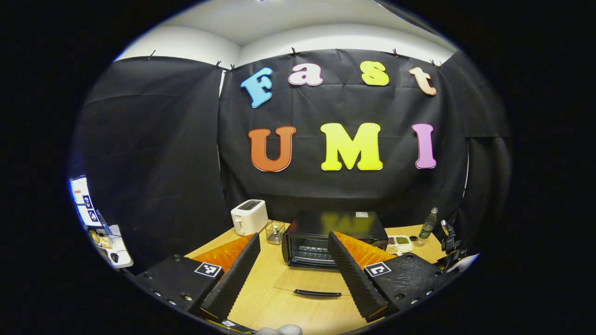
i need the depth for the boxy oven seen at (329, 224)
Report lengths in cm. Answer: The depth is 43.9 cm.
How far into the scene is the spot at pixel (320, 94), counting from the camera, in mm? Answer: It's roughly 709 mm from the lens.
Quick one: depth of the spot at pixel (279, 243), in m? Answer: It's roughly 0.562 m from the lens.
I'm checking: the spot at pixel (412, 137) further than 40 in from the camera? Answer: No
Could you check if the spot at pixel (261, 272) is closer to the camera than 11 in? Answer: No
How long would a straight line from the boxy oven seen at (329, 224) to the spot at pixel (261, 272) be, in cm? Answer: I get 30.9 cm.
